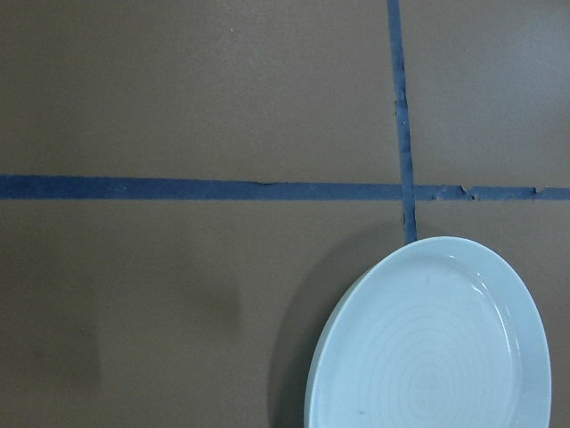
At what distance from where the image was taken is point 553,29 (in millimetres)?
342

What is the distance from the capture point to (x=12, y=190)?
0.165 meters

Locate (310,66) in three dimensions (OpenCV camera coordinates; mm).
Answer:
(14, -84, 232)

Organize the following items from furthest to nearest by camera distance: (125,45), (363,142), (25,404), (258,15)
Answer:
1. (363,142)
2. (258,15)
3. (125,45)
4. (25,404)

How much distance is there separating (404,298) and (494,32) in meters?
0.213

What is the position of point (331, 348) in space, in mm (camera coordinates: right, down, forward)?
(24, 68, 216)

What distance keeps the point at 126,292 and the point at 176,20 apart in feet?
0.429

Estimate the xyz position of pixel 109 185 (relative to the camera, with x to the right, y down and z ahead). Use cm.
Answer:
(-7.7, -1.4, 18.1)

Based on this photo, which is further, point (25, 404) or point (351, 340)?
point (351, 340)

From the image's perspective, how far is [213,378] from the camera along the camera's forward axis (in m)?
0.195

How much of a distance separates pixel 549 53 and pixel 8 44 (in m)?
0.375

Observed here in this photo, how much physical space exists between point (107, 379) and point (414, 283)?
171 millimetres

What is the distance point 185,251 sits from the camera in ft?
0.635

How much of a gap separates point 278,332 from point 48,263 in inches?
4.32

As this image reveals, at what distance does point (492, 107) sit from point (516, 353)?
6.83 inches

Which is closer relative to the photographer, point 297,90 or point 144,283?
point 144,283

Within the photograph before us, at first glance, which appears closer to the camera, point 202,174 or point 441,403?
point 202,174

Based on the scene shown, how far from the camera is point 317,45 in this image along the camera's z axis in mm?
235

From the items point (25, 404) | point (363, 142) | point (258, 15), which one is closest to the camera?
point (25, 404)

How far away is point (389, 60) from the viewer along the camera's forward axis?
258 millimetres

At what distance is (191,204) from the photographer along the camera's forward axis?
19.7cm

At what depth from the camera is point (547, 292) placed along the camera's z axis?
312 millimetres

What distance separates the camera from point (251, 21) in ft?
0.715
